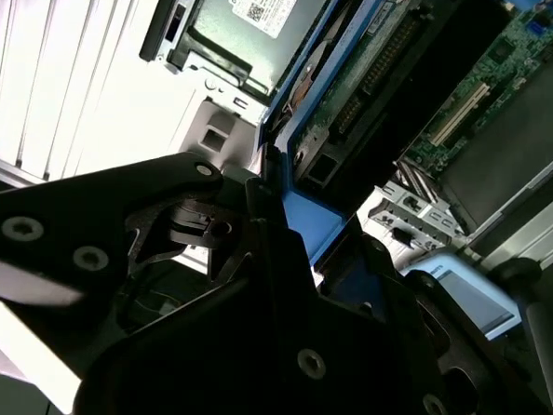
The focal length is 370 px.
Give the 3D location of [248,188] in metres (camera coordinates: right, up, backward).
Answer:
(-0.009, 0.006, -0.115)

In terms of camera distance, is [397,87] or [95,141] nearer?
[397,87]

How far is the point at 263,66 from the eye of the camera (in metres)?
0.288

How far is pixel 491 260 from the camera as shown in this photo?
576mm

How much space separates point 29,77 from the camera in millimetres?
458

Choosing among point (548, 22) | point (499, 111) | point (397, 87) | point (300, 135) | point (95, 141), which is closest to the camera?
point (397, 87)

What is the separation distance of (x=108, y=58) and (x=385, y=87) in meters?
0.424

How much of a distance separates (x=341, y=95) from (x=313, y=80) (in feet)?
0.171

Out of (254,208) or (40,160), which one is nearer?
(254,208)

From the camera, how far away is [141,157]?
510 mm

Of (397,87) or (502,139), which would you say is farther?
(502,139)

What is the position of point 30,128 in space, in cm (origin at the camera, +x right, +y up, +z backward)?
(-33.4, 10.7, -49.6)

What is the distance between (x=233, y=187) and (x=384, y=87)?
5.9 centimetres

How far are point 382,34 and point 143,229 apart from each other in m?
0.096

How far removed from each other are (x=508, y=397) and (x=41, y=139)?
0.580m

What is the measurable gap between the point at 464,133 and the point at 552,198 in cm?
15.7

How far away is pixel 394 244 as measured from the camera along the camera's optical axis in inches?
22.31

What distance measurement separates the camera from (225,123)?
0.456m

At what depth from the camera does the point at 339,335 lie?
79mm

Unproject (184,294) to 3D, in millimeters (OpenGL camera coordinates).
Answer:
(-444, -421, -1779)

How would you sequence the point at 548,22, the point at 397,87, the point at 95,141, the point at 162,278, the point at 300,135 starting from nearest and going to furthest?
the point at 397,87 → the point at 300,135 → the point at 548,22 → the point at 95,141 → the point at 162,278

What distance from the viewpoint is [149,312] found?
185.4cm

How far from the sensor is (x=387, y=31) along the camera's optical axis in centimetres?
11.7
